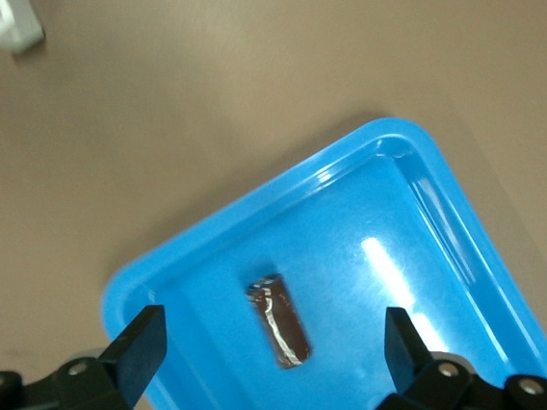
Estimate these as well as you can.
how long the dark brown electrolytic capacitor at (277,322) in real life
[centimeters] Around 6.7 centimeters.
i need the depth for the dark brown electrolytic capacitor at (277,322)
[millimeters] Around 269 millimeters.
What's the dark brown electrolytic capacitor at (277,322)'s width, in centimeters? Around 2.4 centimeters.
